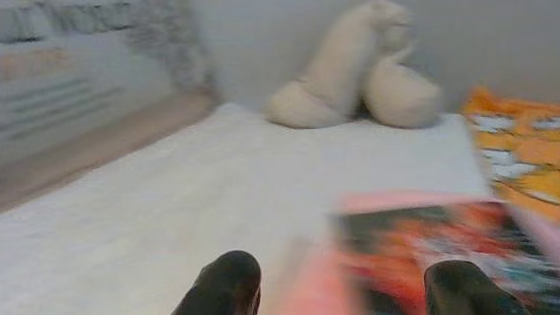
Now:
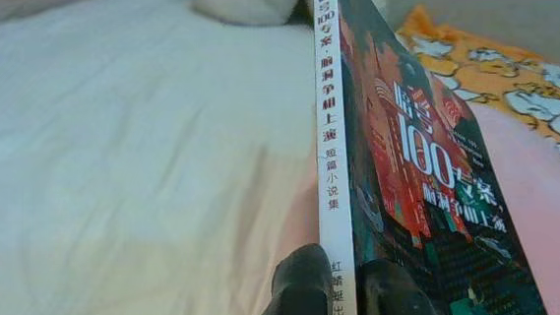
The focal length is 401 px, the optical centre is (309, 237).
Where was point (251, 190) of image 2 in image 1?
[278, 277]
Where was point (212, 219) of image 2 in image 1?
hidden
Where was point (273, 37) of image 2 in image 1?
[333, 135]
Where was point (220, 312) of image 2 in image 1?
out of view
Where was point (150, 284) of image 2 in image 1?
out of view
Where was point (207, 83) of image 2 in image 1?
[264, 183]
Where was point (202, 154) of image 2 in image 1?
[244, 246]
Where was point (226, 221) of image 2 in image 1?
hidden
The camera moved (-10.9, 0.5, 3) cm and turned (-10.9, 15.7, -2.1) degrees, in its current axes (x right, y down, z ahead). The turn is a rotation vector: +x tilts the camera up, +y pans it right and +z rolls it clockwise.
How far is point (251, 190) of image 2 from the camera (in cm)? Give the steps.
Match in image 1: (278, 277)
Lens distortion: small
With the camera's turn undone = (278, 277) rotated by (10.9, -15.7, 2.1) degrees = (162, 197)
Parallax in x = 162 − 251 = -89 px
Pixels from centre = 162 − 309 = -147 px
Depth = (focal length × move right − pixels from centre × move ahead) / parallax = (401 × (-10.9) − (-147) × 3) / (-89) = (-4370.9 − (-441)) / (-89) = -3929.9 / (-89) = 44.2 cm
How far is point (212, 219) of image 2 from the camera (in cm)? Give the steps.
Match in image 1: hidden, so can't triangulate
Depth ≈ 39.4 cm
